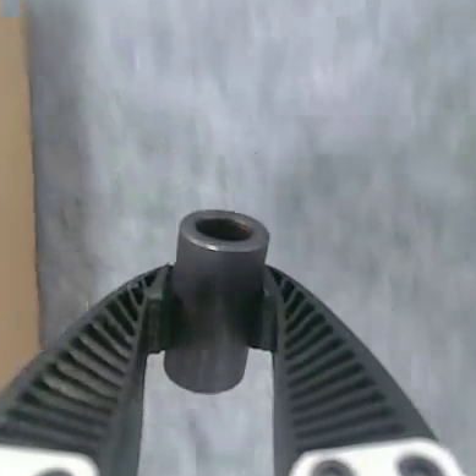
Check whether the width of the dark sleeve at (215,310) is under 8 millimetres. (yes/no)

no

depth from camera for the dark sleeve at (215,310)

114 millimetres

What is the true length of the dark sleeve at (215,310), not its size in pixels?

40 millimetres

